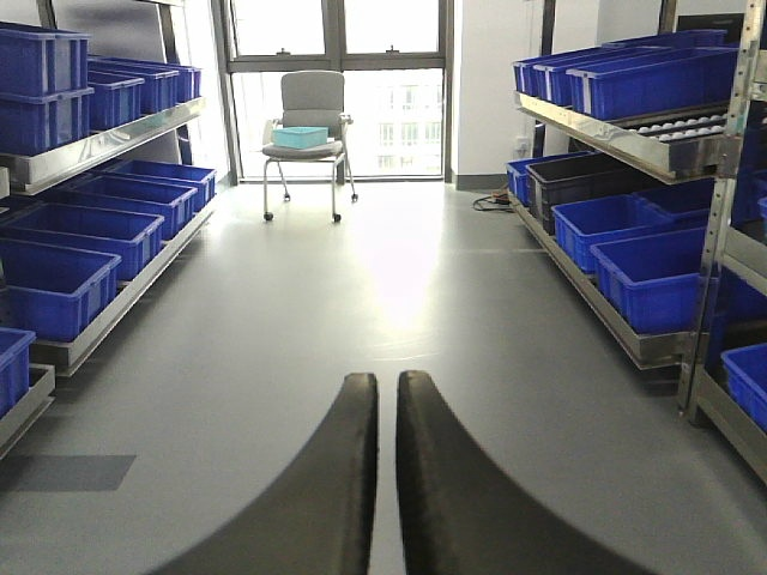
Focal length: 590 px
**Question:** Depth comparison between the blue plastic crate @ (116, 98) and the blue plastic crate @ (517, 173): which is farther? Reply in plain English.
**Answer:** In terms of distance to the camera, between the blue plastic crate @ (116, 98) and the blue plastic crate @ (517, 173) the larger belongs to the blue plastic crate @ (517, 173).

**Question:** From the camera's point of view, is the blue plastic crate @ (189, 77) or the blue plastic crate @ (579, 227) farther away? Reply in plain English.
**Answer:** Comparing the blue plastic crate @ (579, 227) with the blue plastic crate @ (189, 77), the object at greater depth is the blue plastic crate @ (189, 77).

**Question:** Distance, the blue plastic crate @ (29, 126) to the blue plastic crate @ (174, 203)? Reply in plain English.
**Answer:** The actual distance between the blue plastic crate @ (29, 126) and the blue plastic crate @ (174, 203) is close to 1075 mm.

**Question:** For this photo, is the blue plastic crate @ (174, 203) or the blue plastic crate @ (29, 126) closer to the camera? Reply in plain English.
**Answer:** Of the blue plastic crate @ (174, 203) and the blue plastic crate @ (29, 126), the shallower in depth is the blue plastic crate @ (29, 126).

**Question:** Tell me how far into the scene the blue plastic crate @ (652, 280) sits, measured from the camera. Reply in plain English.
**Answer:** In camera coordinates, the blue plastic crate @ (652, 280) has a depth of 1668 mm.

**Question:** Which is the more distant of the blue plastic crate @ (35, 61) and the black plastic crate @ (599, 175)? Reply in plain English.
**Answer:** Seen from the camera, of the blue plastic crate @ (35, 61) and the black plastic crate @ (599, 175) the further one is the black plastic crate.

